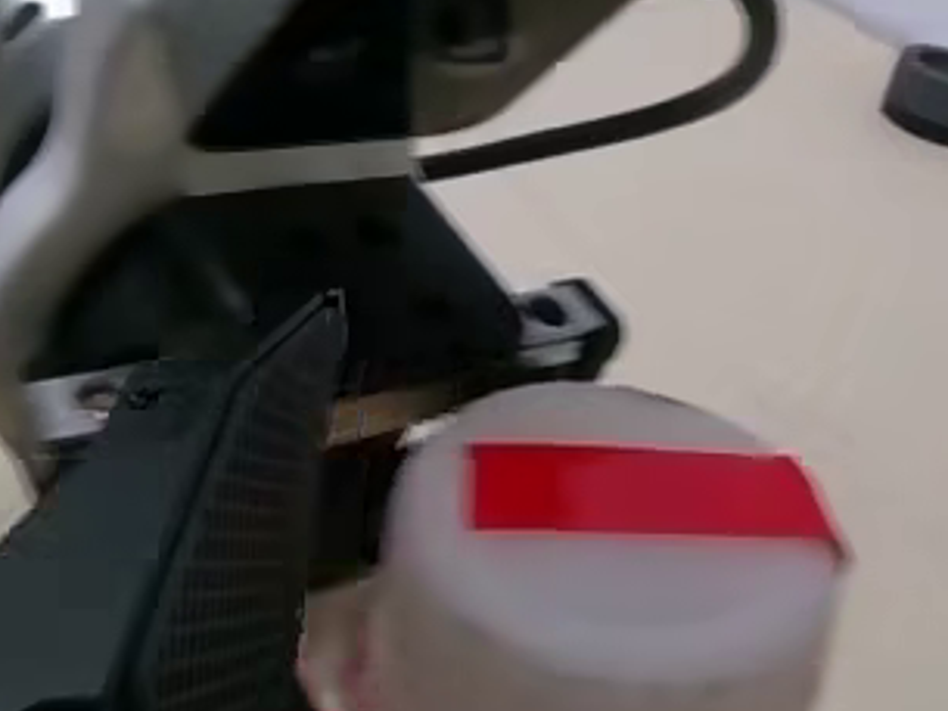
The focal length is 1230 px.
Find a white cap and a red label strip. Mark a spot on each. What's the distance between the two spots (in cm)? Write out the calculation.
White cap: pixel (595, 693), depth ~ 9.0 cm
Red label strip: pixel (526, 489), depth ~ 10.2 cm
Difference across the image ~ 1.4 cm
Depth difference = 10.2 - 9.0 = 1.2 cm
Total distance = sqrt(difference across the image**2 + depth difference**2) = sqrt(1.4**2 + 1.2**2) = 1.8 cm
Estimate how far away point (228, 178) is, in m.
0.148
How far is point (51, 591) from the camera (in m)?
0.063
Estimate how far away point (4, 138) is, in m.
0.189
